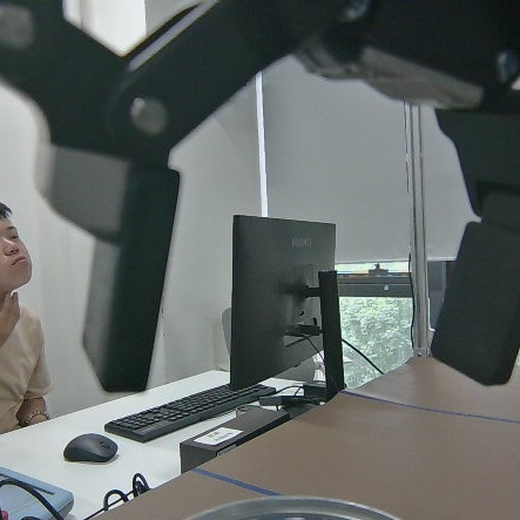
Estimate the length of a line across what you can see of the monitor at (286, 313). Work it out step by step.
Actual span ≈ 31.1 cm
Opposite edges: (286, 220), (286, 369)
Apparent span = 369 − 220 = 149 px
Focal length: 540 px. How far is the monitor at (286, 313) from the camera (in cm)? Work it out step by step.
Distance = focal length × actual span / apparent span = 540 × 31.1 / 149 = 112.7 cm
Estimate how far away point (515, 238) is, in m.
0.131
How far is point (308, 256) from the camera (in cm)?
122.4
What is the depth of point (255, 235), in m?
0.999
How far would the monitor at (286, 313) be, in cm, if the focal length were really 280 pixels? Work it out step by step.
Distance = focal length × actual span / apparent span = 280 × 31.1 / 149 = 58.4 cm
